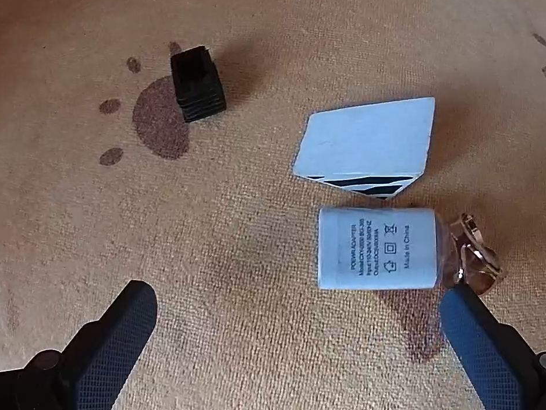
### If the small black ribbed block at column 198, row 83 rolls and bumps the white power adapter, does the white power adapter get pushed right or left as the camera sees it?
right

### Does nudging the small black ribbed block at column 198, row 83 toward the right edge of the picture mean closing in on the white power adapter sideways?
yes

